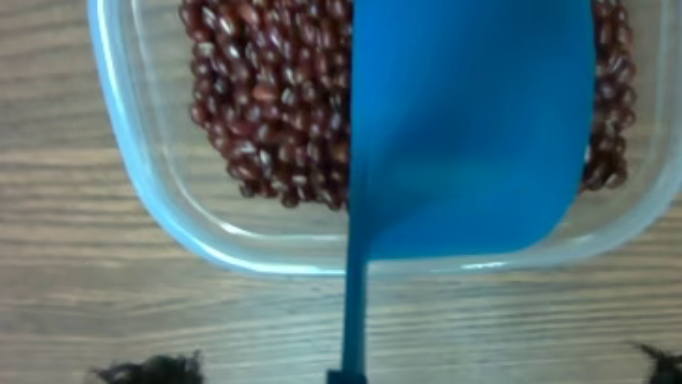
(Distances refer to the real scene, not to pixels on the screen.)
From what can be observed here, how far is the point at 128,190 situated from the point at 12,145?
4.9cm

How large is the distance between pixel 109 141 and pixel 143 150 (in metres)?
0.091

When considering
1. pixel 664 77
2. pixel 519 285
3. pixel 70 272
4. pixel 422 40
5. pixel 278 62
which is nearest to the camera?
pixel 422 40

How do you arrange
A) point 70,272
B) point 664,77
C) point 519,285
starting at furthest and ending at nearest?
1. point 70,272
2. point 519,285
3. point 664,77

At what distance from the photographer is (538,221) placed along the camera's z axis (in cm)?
12.5

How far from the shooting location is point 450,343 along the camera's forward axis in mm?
276

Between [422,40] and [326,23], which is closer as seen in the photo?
[422,40]

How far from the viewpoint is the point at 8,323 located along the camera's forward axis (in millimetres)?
303

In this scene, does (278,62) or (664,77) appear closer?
(664,77)

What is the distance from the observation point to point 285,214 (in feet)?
0.662

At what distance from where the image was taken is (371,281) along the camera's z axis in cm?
26.8

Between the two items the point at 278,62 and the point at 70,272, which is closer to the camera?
the point at 278,62

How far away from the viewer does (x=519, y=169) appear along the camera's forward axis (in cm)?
11.6

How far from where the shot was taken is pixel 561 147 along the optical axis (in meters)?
0.115

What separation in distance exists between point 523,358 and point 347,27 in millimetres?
179

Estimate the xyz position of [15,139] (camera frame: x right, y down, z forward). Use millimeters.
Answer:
(-130, -22, 264)

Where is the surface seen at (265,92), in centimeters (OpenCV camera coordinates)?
(-2.1, -2.9, 18.1)

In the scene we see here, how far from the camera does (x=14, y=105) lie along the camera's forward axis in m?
0.258

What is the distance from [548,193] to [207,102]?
0.107m

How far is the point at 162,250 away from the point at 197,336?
0.045 meters

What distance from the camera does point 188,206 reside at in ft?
0.605

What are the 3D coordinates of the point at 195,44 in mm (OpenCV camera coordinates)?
(-40, -42, 176)

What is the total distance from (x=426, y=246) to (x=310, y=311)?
0.158m
